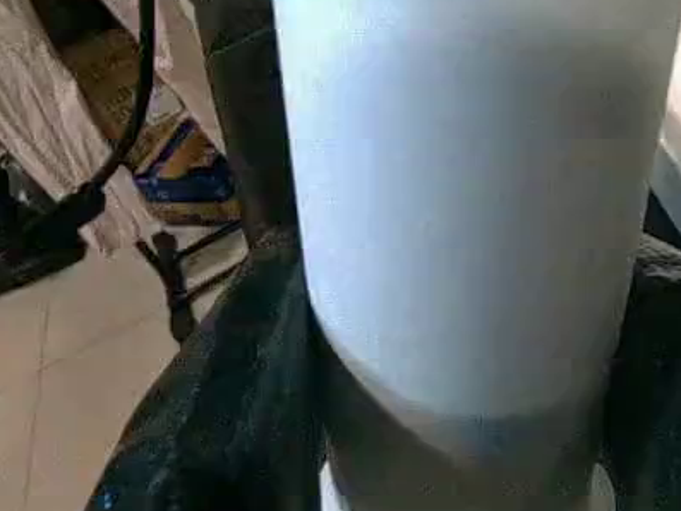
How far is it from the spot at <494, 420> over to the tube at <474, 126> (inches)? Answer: Roughly 1.4 in in a straight line.
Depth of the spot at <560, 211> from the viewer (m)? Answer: I'd estimate 0.067 m.
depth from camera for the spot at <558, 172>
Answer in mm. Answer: Close to 65 mm.
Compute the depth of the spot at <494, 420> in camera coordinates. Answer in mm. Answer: Maybe 80 mm.
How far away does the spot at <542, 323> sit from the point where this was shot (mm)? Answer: 74 mm or so.
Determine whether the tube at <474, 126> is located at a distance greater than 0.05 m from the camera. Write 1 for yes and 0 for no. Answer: 1
